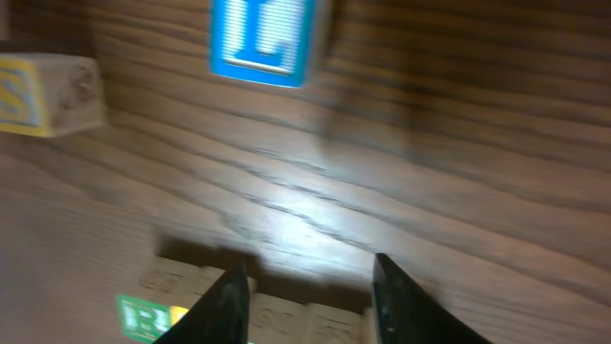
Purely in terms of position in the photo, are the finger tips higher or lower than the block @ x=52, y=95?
lower
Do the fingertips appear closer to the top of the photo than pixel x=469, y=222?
no
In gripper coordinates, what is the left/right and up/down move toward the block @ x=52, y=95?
left: 4.0 inches / up: 1.9 inches
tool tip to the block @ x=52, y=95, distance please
approx. 4.8 inches
